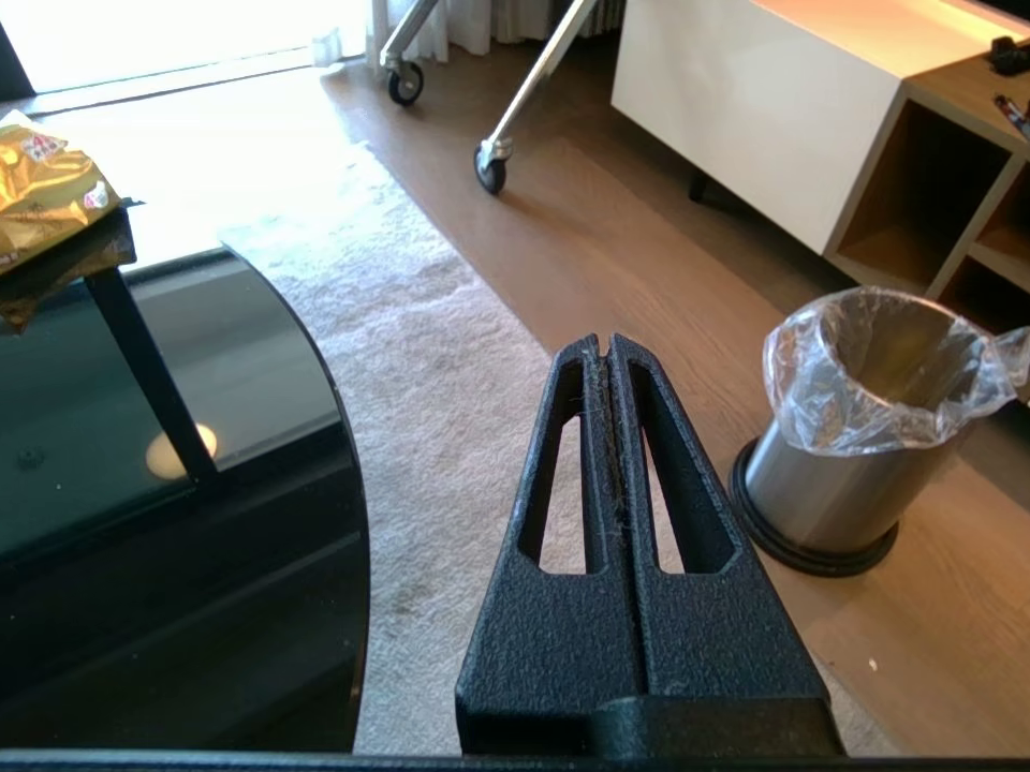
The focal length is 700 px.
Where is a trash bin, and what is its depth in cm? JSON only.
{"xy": [849, 451], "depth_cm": 68.3}
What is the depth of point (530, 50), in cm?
196.0
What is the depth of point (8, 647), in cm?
33.3
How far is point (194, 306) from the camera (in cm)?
49.7
